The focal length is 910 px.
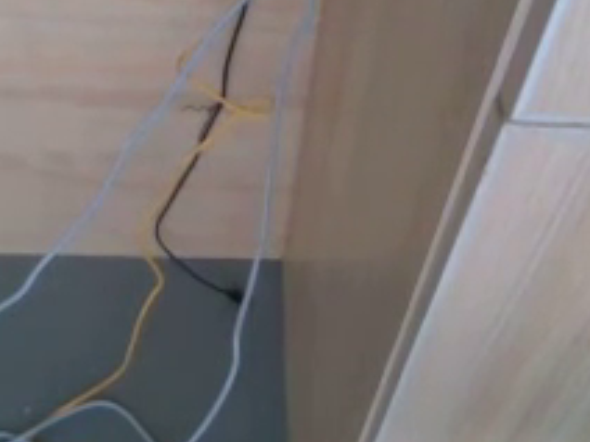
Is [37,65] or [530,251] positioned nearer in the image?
[530,251]

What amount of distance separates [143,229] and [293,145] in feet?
0.909

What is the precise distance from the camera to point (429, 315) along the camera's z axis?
537 mm

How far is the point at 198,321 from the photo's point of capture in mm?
1297

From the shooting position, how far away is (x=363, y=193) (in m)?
0.725

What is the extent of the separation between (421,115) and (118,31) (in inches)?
22.26

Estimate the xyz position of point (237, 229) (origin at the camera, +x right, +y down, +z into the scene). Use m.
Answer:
(-0.080, 0.012, 1.302)

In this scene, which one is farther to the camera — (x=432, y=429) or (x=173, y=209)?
(x=173, y=209)

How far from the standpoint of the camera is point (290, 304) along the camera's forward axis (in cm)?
121.1

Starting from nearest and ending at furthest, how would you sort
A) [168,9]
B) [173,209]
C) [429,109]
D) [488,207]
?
[488,207] < [429,109] < [168,9] < [173,209]

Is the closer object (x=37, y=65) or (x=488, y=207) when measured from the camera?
(x=488, y=207)

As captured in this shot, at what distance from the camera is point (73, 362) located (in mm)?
1253

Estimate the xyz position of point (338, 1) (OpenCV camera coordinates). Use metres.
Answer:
(0.040, -0.203, 0.841)

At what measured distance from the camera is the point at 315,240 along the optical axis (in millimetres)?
976

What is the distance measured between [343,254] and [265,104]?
0.349 meters

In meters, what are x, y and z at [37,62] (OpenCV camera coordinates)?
(-0.299, -0.184, 1.049)

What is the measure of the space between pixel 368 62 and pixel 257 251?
67.1cm

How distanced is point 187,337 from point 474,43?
0.909 metres

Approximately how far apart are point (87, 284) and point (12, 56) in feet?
1.292

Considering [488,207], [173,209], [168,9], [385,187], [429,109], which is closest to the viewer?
[488,207]

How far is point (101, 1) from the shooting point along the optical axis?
0.981 m

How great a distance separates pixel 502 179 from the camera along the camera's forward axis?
1.459 ft

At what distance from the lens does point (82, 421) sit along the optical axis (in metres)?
1.210
